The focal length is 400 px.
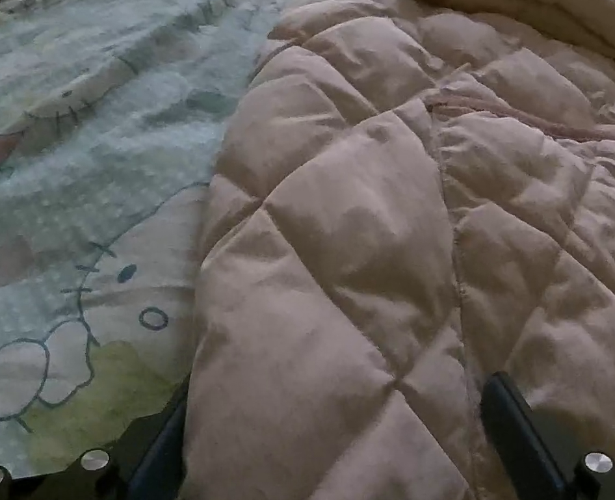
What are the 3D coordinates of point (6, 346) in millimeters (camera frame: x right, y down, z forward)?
(-113, 33, 115)

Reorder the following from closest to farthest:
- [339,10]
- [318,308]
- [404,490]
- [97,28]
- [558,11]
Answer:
[404,490] < [318,308] < [339,10] < [558,11] < [97,28]

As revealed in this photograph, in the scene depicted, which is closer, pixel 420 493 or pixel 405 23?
pixel 420 493

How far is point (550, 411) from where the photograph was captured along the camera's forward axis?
92 millimetres

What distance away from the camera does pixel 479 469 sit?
0.090m

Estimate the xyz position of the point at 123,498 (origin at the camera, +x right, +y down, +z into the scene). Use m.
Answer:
(-0.039, 0.049, 0.063)

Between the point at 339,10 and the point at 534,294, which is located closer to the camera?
the point at 534,294

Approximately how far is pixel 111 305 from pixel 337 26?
17.0 cm

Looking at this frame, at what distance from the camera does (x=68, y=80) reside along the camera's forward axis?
0.719 ft

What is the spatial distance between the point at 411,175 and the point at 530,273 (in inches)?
2.00

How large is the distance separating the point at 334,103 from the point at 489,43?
0.133 m

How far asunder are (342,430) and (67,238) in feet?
0.432

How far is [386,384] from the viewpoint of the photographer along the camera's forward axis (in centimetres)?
9.3

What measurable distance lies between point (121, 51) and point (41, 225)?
136 mm

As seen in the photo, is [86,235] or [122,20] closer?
[86,235]

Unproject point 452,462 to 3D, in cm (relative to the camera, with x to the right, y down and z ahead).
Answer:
(3.7, 5.6, 8.9)

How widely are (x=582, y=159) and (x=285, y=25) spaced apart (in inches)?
6.51

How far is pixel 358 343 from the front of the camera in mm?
96

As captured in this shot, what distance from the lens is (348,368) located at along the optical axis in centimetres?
9.2

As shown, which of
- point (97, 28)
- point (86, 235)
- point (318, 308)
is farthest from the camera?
point (97, 28)

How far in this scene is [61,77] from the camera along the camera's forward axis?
0.733 ft

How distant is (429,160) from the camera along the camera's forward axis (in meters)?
0.136

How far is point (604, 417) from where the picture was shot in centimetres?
8.9
